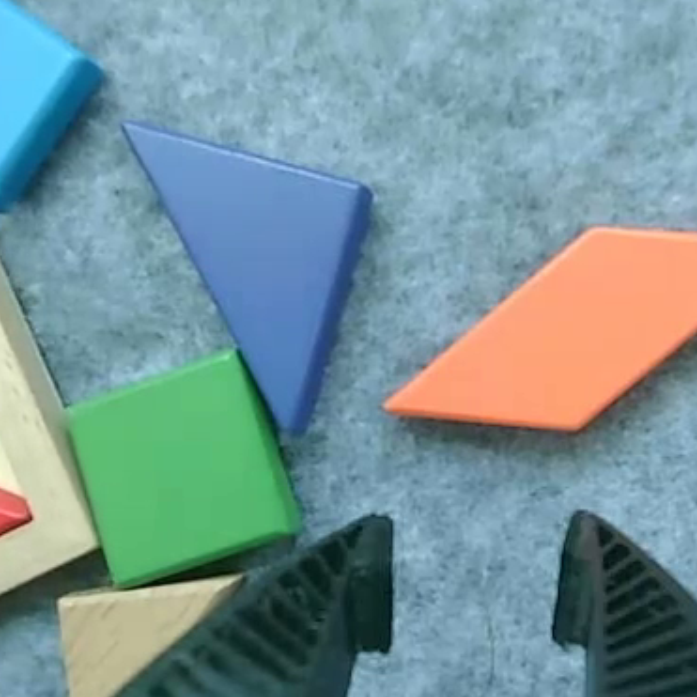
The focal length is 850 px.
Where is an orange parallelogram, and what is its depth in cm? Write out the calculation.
Pixel: (592, 325)
Edge pixels: (542, 268), (636, 382)
Span in pixels = √((636 - 542)² + (382 - 268)²) = 148 px
True span ≈ 2.7 cm
Depth = focal length · true span / span in pixels = 850 · 2.7 / 148 = 15.5 cm
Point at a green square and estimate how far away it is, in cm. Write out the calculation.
Pixel: (181, 466)
Edge pixels: (89, 501), (277, 437)
Span in pixels = √((277 - 89)² + (501 - 437)²) = 199 px
True span ≈ 3.7 cm
Depth = focal length · true span / span in pixels = 850 · 3.7 / 199 = 15.8 cm
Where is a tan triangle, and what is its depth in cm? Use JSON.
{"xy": [132, 635], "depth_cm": 15.8}
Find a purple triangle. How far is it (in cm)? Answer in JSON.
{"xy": [263, 250], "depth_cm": 15.8}
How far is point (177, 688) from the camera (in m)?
0.09
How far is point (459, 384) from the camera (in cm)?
15.4
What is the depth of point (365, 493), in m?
0.16
